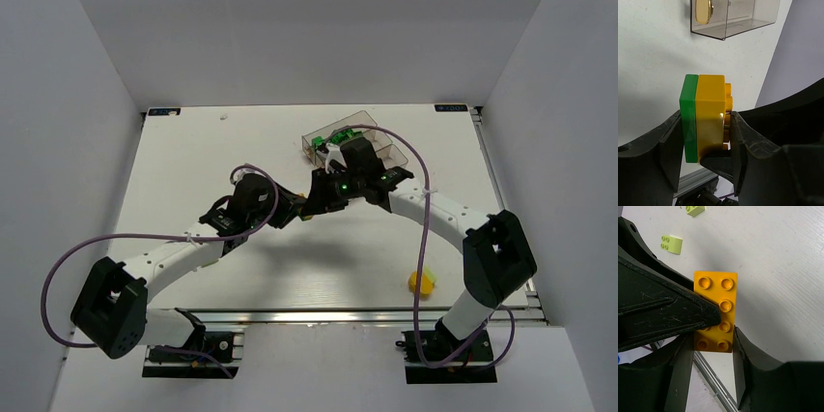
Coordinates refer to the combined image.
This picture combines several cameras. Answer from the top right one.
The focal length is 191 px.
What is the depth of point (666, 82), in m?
0.302
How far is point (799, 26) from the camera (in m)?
0.707
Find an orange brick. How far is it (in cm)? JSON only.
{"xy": [710, 111], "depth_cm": 12.1}
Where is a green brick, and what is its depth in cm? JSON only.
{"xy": [690, 116], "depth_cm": 12.3}
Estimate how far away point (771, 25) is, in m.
0.582
